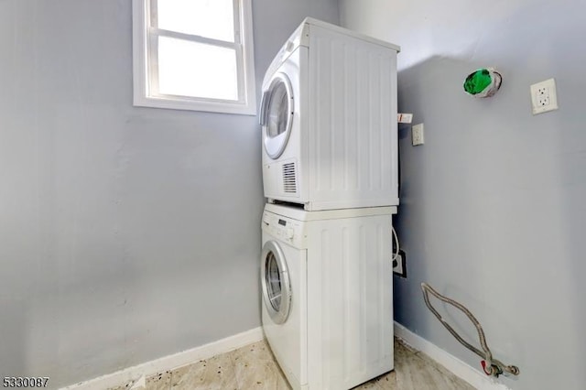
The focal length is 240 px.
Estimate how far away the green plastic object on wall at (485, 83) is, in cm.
107.0
